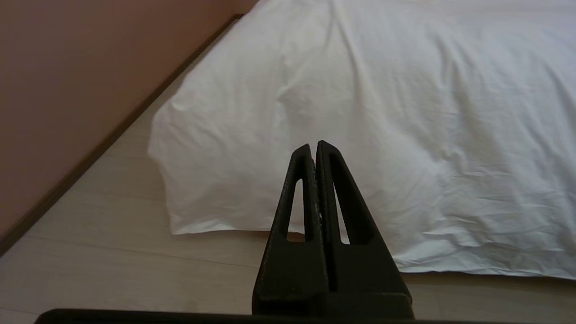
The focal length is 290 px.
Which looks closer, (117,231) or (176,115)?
(176,115)

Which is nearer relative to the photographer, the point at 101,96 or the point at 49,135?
the point at 49,135

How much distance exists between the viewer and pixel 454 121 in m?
0.492

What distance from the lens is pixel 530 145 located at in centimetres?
47.2

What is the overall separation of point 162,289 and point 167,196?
25.5 centimetres

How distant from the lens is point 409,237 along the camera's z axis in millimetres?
561

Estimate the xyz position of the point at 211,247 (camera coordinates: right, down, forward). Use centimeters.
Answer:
(-22.4, 23.9, 84.6)

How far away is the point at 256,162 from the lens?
23.01 inches

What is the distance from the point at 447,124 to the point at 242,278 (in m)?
0.606

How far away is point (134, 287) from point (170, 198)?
0.279 m

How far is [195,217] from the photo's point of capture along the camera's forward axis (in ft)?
2.367

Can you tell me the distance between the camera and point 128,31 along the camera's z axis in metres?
1.267

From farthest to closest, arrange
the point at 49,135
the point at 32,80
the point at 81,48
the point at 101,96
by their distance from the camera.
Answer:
the point at 101,96
the point at 81,48
the point at 49,135
the point at 32,80

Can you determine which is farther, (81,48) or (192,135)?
(81,48)

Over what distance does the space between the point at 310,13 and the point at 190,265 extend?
688 millimetres

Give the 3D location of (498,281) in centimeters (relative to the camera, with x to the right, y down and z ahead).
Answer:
(54.5, 30.6, 76.1)

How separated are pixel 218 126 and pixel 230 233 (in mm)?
428

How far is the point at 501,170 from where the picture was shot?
19.29 inches

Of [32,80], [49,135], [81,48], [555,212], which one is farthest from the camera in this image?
[81,48]

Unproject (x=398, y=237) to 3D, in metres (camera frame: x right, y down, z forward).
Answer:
(0.207, 0.138, 0.560)

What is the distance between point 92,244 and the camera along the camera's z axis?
85.3 cm

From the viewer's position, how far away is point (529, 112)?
0.463m

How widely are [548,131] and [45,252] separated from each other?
1.209 m
